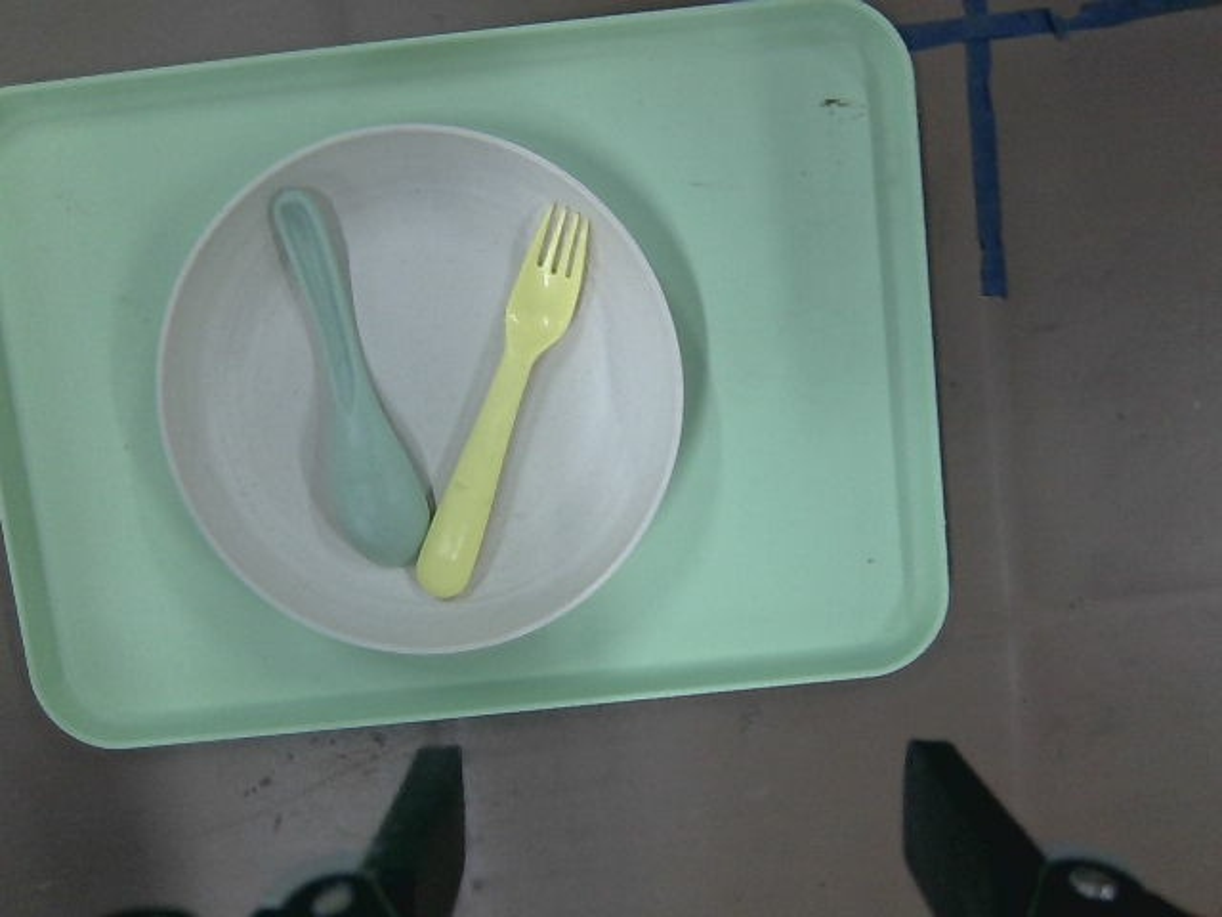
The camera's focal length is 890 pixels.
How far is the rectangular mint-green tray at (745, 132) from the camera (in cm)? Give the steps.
Real size ≈ 26.9 cm
Edge pixels: (432, 39), (498, 712)
Size in the image = √((498 − 432)² + (712 − 39)²) = 676 px
Distance = focal length × real size ÷ size in the image = 890 × 26.9 ÷ 676 = 35.4 cm
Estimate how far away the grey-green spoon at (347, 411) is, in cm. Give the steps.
Real size ≈ 14.9 cm
Edge pixels: (277, 193), (397, 564)
Size in the image = √((397 − 277)² + (564 − 193)²) = 390 px
Distance = focal length × real size ÷ size in the image = 890 × 14.9 ÷ 390 = 34.0 cm
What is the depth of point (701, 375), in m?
0.357
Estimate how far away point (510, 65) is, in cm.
34.2
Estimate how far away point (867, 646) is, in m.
0.369
